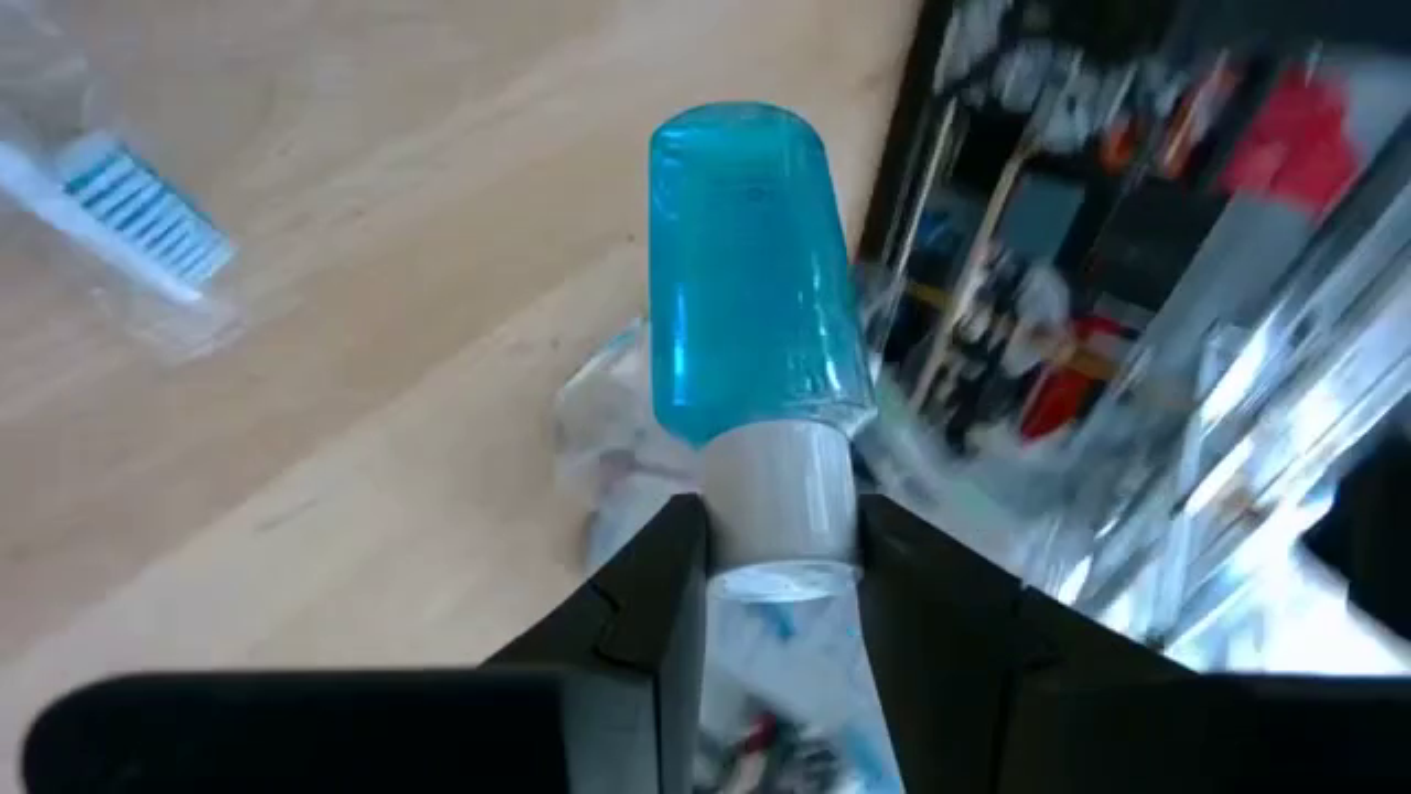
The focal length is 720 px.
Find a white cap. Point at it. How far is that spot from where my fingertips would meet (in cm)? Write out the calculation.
Where the fingertips would meet: at (778, 522), depth ≈ 10.9 cm
White cap: at (777, 466), depth ≈ 9.9 cm
Forward = object depth - fingertip depth = 9.9 - 10.9 = -1.0 cm
Right of the fingertips ≈ -0.1 cm
Down from the fingertips ≈ -0.9 cm
Total distance = √(forward² + right² + down²) = √((-1.0)² + (-0.1)² + (-0.9)²) = 1.3 cm
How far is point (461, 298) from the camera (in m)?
0.209
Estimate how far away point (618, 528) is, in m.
0.348
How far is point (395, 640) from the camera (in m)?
0.254
